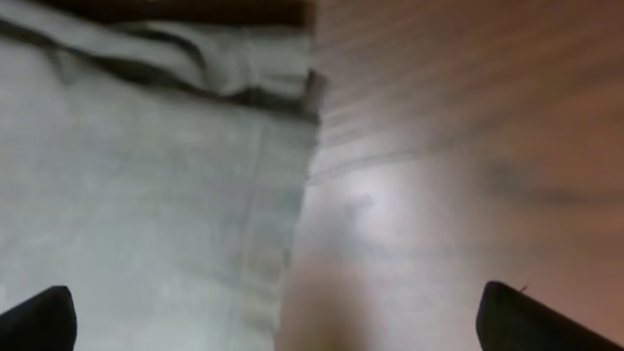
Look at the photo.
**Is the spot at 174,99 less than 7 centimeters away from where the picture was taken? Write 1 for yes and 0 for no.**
0

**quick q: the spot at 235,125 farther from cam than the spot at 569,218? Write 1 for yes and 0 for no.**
0

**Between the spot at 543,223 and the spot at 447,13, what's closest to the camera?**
spot at 447,13

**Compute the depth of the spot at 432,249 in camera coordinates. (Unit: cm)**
20.4

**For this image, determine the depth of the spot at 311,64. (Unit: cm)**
15.0

